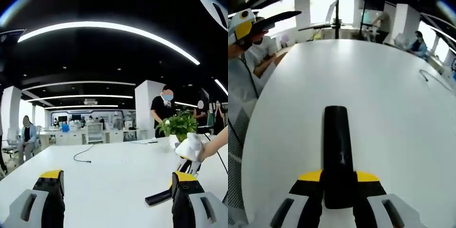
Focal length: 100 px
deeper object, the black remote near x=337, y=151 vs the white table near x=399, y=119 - the white table
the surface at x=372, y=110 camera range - 186 mm
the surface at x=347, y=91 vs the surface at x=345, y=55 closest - the surface at x=347, y=91
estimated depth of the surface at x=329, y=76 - 245 mm
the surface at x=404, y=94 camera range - 229 mm
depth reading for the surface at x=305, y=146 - 138 mm
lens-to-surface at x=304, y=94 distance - 202 mm
